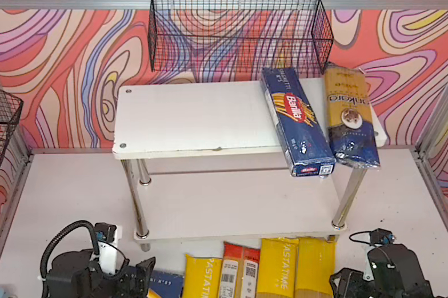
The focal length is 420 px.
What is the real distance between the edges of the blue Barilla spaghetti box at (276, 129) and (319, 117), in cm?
8.3
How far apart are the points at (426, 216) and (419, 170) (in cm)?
17.7
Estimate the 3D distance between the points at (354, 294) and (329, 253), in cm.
28.2
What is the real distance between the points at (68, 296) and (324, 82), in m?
0.63
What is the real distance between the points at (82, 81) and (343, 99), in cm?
66.9
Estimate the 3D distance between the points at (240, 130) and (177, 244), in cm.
37.2
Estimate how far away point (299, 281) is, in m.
0.95
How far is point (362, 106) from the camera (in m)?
0.80
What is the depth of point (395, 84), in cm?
112.8
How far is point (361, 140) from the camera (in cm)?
72.7
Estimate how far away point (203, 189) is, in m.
1.09
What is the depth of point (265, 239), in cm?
102.2
